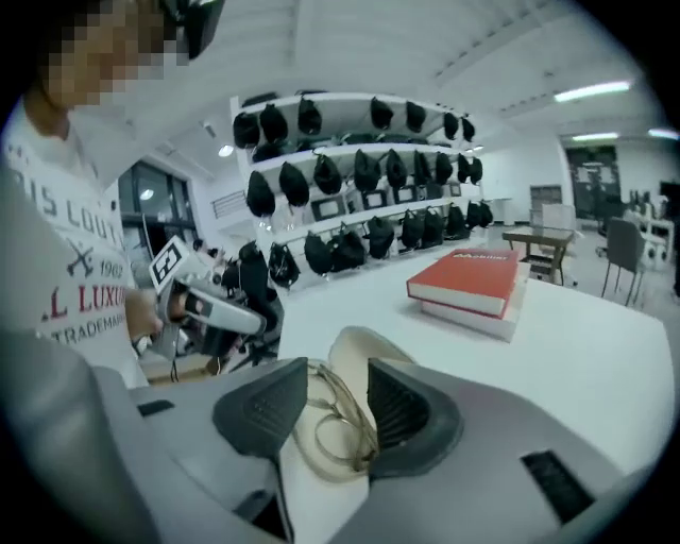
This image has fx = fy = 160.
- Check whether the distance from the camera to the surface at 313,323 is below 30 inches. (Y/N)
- Y.
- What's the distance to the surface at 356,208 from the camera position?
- 42.9 inches.
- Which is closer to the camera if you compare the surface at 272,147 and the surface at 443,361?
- The surface at 443,361.
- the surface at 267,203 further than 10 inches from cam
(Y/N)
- Y.
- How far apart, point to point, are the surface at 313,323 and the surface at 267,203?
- 26.7 inches.
